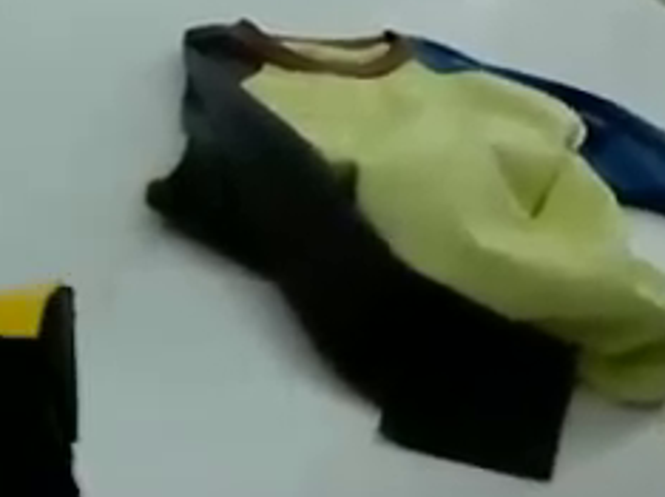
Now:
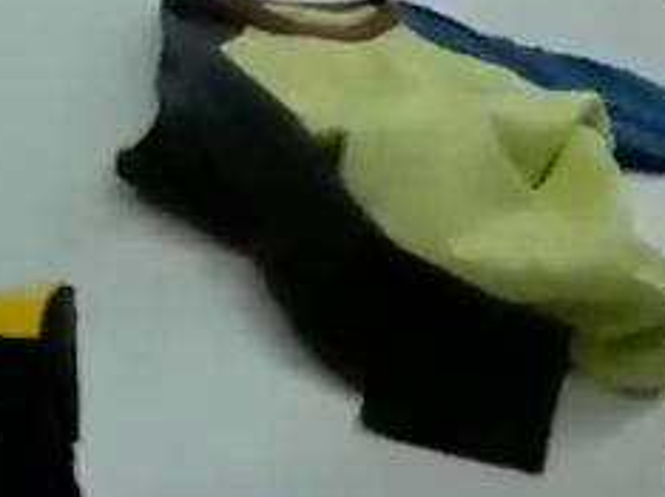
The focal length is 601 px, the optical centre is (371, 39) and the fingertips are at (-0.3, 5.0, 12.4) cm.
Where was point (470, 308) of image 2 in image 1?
[480, 326]
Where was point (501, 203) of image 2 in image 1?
[504, 226]
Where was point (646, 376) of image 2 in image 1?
[649, 389]
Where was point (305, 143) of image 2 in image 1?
[324, 174]
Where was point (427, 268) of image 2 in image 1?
[439, 289]
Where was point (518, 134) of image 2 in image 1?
[518, 163]
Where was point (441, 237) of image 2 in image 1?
[451, 259]
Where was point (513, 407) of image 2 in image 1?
[523, 420]
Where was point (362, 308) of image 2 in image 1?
[379, 328]
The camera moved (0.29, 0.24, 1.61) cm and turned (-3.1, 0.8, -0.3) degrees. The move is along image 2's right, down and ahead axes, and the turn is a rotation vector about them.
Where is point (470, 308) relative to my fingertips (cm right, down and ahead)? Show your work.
In image 1: (480, 326)
Lens distortion: too large to triangulate
Estimated depth ≈ 21.0 cm
Right of the camera ≈ 3.7 cm
Down from the camera ≈ 10.2 cm
From the fingertips = (right, down, depth) - fingertips = (3.7, 10.2, 21.0) - (-0.3, 5.0, 12.4) = (4.0, 5.2, 8.6) cm
If I closed now, would that point be between the fingertips? no
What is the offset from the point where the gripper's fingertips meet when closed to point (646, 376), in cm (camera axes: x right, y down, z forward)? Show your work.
In image 1: (649, 389)
Lens distortion: too large to triangulate
Estimated depth ≈ 21.0 cm
Right of the camera ≈ 11.9 cm
Down from the camera ≈ 14.6 cm
From the fingertips = (right, down, depth) - fingertips = (11.9, 14.6, 21.0) - (-0.3, 5.0, 12.4) = (12.2, 9.6, 8.6) cm
If I closed now, would that point be between the fingertips? no
